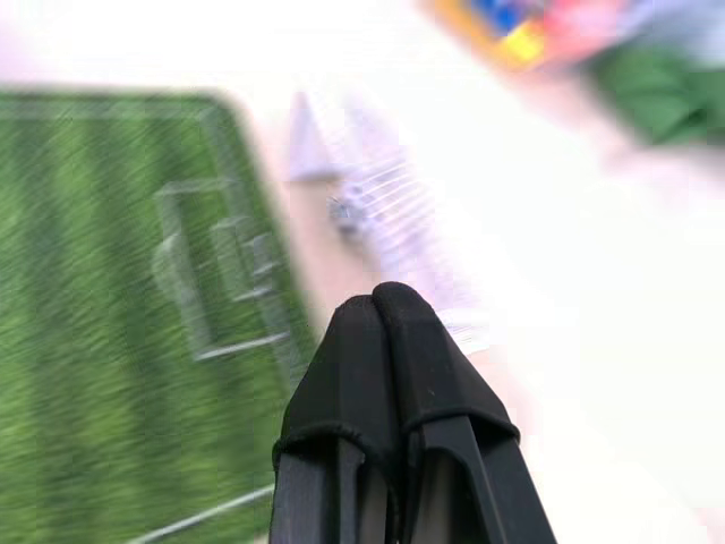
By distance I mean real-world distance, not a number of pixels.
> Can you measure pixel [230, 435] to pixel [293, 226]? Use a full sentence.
The 3D distance between pixel [230, 435] and pixel [293, 226] comes to 10.4 cm.
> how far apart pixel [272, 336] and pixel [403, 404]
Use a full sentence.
In the real scene, pixel [272, 336] and pixel [403, 404] are separated by 13.6 cm, point to point.
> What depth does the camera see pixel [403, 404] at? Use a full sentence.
The range from the camera to pixel [403, 404] is 6.3 cm.
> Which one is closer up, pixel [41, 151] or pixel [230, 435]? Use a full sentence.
Of pixel [41, 151] and pixel [230, 435], nearest the camera position is pixel [230, 435].
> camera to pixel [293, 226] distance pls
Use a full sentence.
The z-distance from the camera to pixel [293, 226] is 22.5 cm.
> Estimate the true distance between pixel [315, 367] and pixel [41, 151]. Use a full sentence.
The estimated distance from pixel [41, 151] to pixel [315, 367] is 20.1 cm.
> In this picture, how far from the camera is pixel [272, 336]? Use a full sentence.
Pixel [272, 336] is at a depth of 19.2 cm.
